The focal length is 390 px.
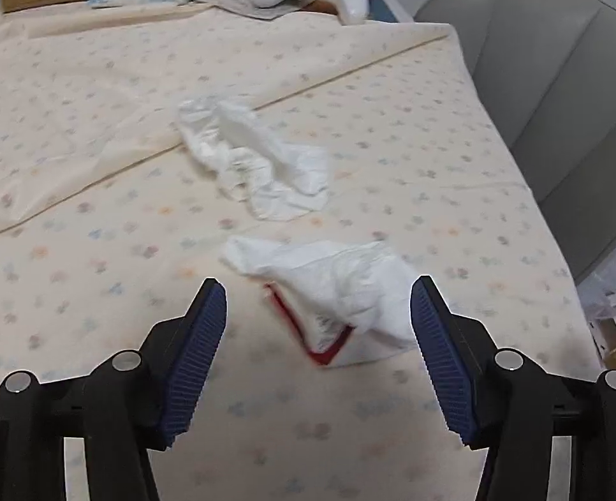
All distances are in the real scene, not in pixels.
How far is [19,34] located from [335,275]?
452 mm

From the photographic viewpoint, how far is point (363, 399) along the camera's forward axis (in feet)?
0.570

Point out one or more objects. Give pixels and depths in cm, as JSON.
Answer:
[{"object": "small packet", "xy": [323, 339], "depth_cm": 18.4}, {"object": "chair", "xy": [559, 84], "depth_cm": 47.3}, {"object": "crumpled tissue", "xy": [336, 276], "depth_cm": 18.5}]

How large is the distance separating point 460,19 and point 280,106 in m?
0.431

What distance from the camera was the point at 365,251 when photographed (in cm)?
20.4

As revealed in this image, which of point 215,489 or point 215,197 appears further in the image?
point 215,197

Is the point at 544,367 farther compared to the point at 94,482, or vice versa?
the point at 544,367

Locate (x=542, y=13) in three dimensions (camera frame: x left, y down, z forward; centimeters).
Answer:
(-38.2, -36.4, 46.0)

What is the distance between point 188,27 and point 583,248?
57.2 centimetres

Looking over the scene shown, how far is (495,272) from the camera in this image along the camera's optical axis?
231 millimetres

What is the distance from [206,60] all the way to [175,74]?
0.116 feet

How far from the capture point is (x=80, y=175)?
214 mm

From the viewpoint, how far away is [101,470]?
0.052 m

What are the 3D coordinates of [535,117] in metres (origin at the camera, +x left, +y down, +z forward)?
(-0.361, -0.198, 0.518)

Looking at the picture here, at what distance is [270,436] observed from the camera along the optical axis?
6.21 inches

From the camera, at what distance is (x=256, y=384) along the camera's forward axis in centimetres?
17.1

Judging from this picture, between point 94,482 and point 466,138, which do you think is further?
point 466,138

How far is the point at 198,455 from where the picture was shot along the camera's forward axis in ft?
0.481
